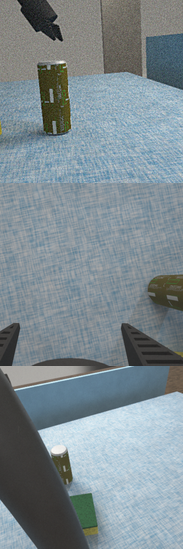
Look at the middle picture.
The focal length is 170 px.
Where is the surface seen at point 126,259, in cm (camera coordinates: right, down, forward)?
(6.1, -2.8, 32.6)

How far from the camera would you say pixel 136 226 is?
13.01 inches

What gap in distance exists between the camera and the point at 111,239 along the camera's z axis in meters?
0.32

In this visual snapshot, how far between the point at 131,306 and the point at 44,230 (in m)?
0.21

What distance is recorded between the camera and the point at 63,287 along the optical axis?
1.013 ft

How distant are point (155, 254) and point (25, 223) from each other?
0.795 ft

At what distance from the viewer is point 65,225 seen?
1.024 feet

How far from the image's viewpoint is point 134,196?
331 mm

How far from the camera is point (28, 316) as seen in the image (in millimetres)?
299

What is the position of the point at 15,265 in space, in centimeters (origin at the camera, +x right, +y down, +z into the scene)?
(-13.6, -1.7, 29.8)

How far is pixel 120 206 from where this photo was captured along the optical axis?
327mm

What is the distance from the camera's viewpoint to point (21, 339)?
29.6 cm

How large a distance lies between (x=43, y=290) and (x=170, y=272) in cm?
23.2

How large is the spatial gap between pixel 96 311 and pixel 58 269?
10.0 centimetres

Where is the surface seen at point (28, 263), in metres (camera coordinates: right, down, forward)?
(-0.113, -0.019, 0.301)

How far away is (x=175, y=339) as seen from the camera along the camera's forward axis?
0.34m
